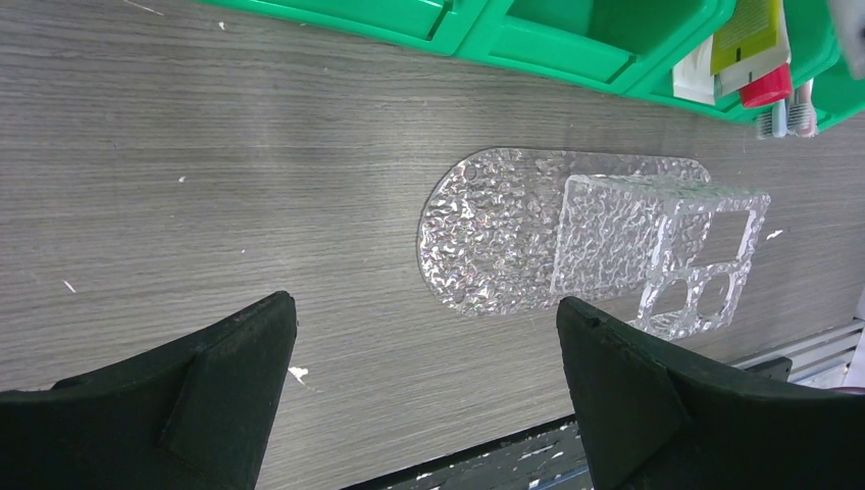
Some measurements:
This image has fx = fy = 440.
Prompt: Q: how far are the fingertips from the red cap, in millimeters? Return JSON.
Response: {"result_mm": 281}

